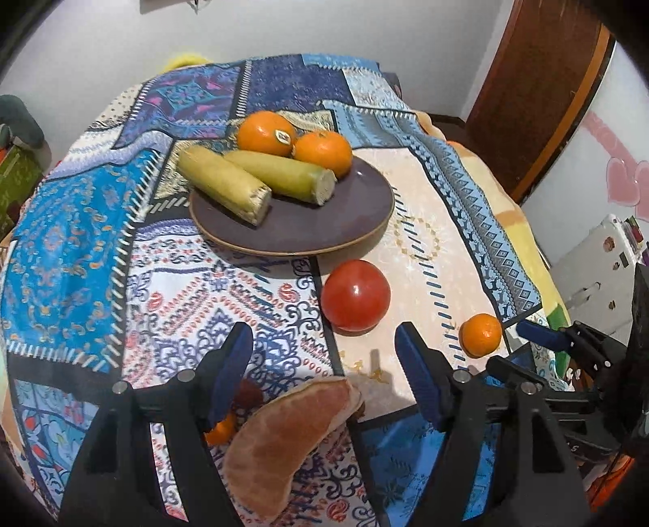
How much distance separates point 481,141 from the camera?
5.213ft

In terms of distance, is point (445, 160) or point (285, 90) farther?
point (285, 90)

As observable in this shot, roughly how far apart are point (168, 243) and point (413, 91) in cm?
186.8

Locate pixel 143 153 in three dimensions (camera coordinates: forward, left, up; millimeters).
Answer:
(223, 222, 132)

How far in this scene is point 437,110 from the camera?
163.0cm

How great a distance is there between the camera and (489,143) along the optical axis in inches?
59.90

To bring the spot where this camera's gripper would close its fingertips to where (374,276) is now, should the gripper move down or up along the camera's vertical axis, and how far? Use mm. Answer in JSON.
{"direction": "up", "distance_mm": 25}

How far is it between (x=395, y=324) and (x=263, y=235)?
0.12 meters

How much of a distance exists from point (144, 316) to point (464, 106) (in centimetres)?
244.8

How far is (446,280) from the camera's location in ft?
0.70

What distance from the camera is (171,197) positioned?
0.710 ft

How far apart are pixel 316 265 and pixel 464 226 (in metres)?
0.18

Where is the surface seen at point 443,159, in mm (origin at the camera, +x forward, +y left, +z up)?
(310, -170, 146)

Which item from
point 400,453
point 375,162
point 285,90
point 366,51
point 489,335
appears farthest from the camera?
point 366,51

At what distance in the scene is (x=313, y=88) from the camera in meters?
0.37

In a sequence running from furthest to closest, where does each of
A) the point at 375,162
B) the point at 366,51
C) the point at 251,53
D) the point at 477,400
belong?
the point at 366,51 > the point at 251,53 > the point at 375,162 > the point at 477,400

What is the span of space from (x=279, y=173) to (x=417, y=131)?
317 millimetres

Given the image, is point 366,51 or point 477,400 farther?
point 366,51

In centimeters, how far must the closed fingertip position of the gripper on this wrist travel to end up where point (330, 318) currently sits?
3.0

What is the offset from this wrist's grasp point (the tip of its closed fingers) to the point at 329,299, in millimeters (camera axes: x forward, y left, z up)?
(26, -3, 11)

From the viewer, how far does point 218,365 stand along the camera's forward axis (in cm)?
7.8

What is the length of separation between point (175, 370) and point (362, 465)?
0.14 meters

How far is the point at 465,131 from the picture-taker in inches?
68.07

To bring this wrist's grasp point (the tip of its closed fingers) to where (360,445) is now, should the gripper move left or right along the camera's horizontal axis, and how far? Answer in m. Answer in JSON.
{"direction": "right", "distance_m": 0.023}

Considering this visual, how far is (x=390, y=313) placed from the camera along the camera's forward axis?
0.616 feet

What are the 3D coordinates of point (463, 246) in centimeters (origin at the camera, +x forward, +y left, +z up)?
(23.9, -14.9, 1.6)

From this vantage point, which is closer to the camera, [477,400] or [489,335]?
[477,400]
